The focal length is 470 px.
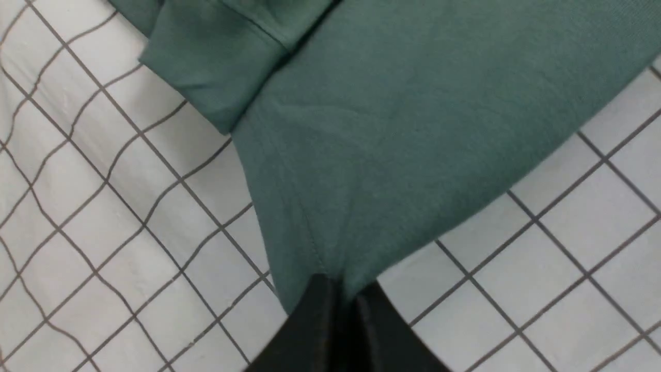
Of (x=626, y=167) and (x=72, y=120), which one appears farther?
(x=72, y=120)

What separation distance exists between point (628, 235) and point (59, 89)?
361mm

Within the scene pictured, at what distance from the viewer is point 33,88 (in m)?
0.325

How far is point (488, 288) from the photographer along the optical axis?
266 millimetres

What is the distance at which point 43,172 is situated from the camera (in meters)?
0.327

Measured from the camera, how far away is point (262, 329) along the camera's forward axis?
0.965 ft

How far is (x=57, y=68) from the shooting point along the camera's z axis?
316 millimetres

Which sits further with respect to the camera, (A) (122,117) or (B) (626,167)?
(A) (122,117)

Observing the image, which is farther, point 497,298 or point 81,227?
point 81,227

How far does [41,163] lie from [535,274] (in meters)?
0.329

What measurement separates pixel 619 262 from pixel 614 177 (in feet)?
0.150

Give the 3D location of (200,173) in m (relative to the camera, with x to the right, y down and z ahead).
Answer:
(-0.085, -0.012, 0.299)

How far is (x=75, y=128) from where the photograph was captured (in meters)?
0.317

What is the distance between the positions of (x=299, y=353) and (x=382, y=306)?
0.024 meters

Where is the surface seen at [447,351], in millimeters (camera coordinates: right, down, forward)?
(67, 92, 271)

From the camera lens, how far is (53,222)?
32.4 cm

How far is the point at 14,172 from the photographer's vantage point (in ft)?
1.095

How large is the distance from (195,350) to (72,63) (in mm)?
207

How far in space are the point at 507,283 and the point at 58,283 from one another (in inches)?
11.68

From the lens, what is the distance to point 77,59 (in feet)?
1.026

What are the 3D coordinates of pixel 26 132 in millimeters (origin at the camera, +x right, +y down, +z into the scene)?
(-216, -42, 330)
